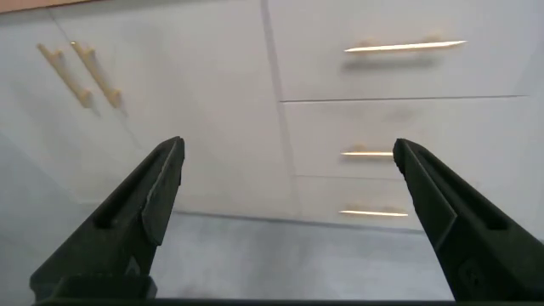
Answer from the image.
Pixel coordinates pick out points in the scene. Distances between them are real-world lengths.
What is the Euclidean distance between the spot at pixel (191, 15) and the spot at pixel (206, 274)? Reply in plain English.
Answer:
The spot at pixel (191, 15) and the spot at pixel (206, 274) sit about 29 in from each other.
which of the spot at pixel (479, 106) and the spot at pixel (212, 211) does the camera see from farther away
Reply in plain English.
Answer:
Of the spot at pixel (479, 106) and the spot at pixel (212, 211), the camera is farther from the spot at pixel (212, 211).
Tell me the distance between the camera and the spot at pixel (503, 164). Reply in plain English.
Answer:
The spot at pixel (503, 164) sits 23 in from the camera.
